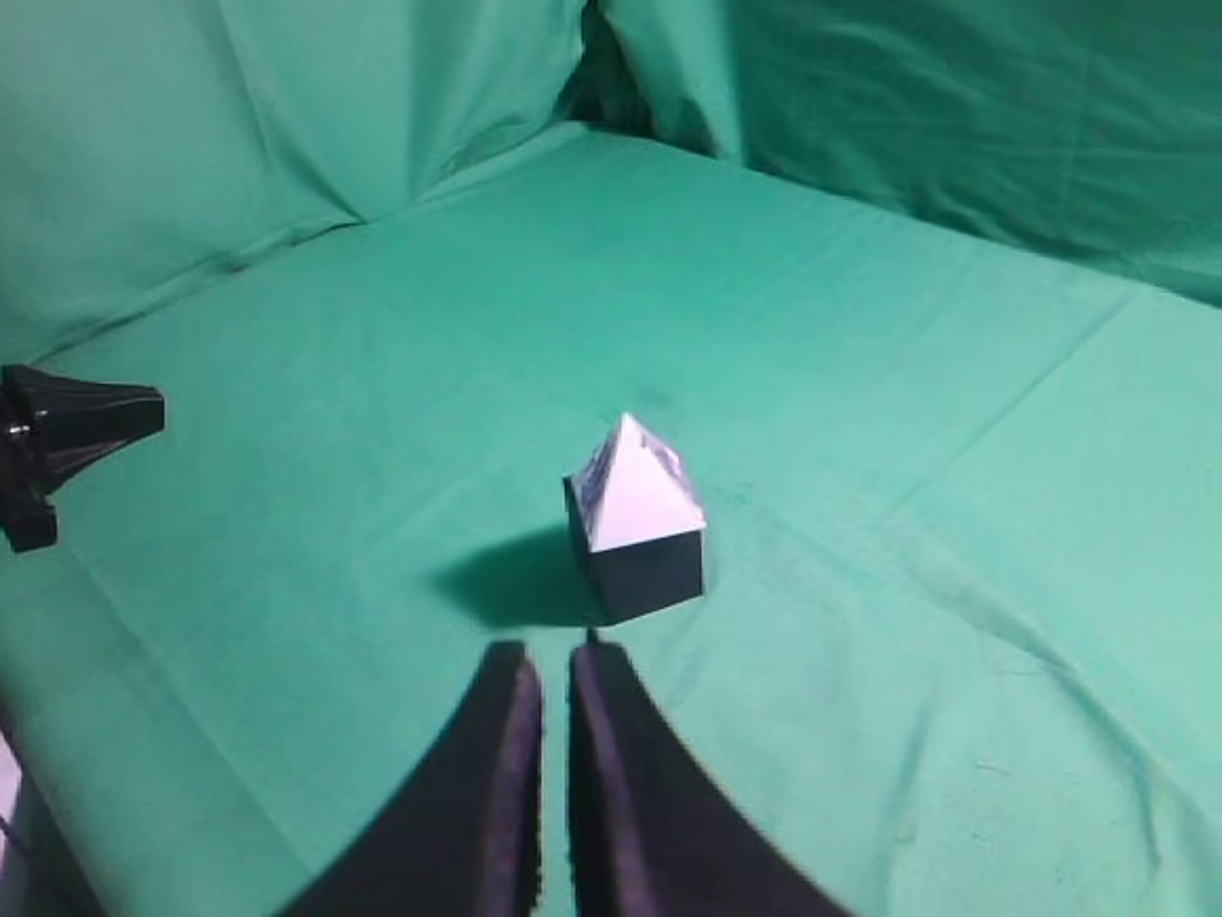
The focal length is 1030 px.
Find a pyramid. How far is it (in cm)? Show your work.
Pixel: (635, 509)
Opposite edges: (604, 442), (669, 605)
Size in pixels = sqrt((669 - 604)**2 + (605 - 442)**2) = 175 px
Real size ~ 9.5 cm
Depth = focal length * real size / size in pixels = 1030 * 9.5 / 175 = 55.9 cm
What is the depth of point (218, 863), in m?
0.471
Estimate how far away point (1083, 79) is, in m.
0.715
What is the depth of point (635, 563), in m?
0.523
